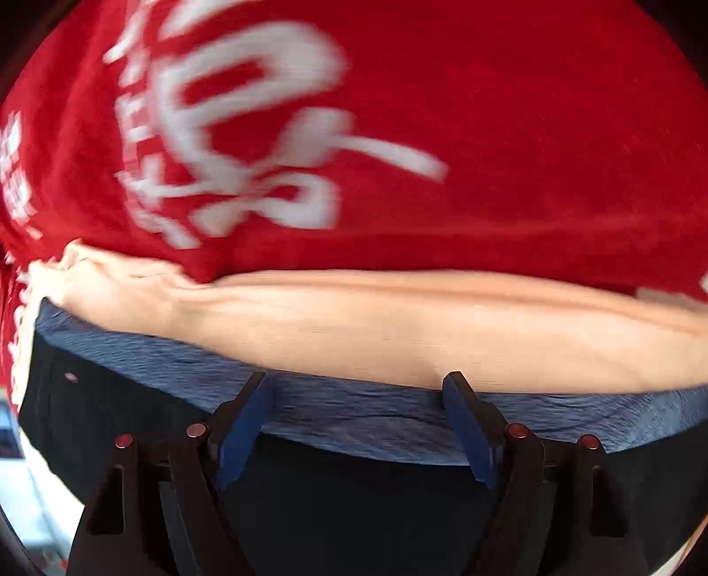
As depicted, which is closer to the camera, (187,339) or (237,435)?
(237,435)

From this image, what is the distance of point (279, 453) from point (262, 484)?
0.075ft

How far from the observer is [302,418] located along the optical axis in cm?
12.5

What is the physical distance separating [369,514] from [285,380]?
0.083m

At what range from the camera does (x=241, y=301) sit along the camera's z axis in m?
0.140

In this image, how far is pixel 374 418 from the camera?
0.120 m

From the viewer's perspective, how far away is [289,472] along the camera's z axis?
11.8 centimetres

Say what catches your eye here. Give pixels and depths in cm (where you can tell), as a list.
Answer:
- folded peach-coloured fabric [354,324]
- mottled blue-grey waistband [354,421]: 12.1 cm

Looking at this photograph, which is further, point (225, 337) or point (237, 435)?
point (225, 337)

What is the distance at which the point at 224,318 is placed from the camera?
0.142 metres

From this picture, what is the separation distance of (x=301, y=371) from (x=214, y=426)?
0.058 meters

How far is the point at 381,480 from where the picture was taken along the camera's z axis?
4.44 inches

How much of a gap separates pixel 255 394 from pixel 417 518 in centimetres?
10.1

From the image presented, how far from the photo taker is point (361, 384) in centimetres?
12.3

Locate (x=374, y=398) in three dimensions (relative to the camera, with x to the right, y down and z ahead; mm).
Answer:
(9, 46, 122)

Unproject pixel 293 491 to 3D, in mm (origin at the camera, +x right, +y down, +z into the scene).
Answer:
(-32, 99, 113)

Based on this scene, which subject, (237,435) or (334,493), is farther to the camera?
(334,493)

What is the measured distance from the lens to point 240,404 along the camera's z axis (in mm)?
89
